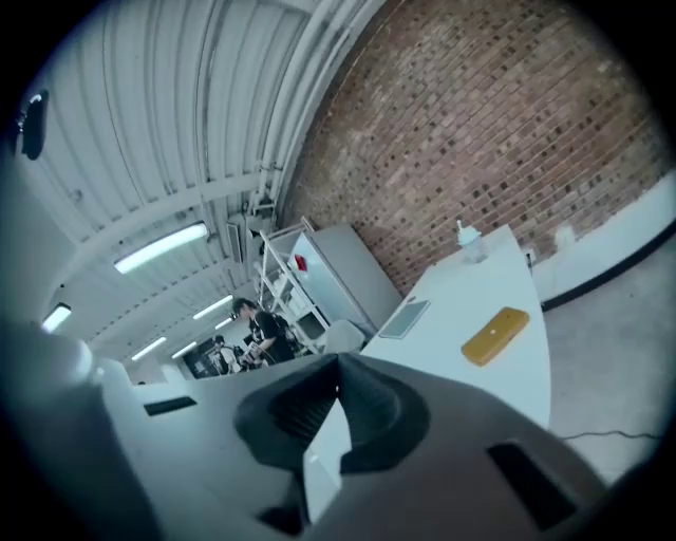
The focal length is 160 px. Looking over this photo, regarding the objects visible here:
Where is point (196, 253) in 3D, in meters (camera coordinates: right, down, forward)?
(-2.524, -0.366, 2.282)

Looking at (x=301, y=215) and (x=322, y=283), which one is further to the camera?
(x=301, y=215)

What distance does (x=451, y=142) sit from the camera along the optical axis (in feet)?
2.406

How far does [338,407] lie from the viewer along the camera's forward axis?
389 millimetres

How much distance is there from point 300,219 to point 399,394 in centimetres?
237.3

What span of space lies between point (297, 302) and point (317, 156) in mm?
1715

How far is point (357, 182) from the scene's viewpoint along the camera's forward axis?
1357mm

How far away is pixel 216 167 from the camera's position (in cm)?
139.7

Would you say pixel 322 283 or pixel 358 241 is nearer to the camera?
pixel 322 283

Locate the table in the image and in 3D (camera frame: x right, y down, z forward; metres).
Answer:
(453, 316), at (0.356, 0.133, 0.426)

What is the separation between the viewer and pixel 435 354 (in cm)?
34.6

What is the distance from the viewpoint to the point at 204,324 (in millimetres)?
3848

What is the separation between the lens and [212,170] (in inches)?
55.30

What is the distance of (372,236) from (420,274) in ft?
1.907

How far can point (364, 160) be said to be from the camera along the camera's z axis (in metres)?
1.203

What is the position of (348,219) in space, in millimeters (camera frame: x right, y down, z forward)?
(96, -574, 1634)

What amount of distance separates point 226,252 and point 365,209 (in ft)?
9.644

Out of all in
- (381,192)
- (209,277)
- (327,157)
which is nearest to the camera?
(381,192)
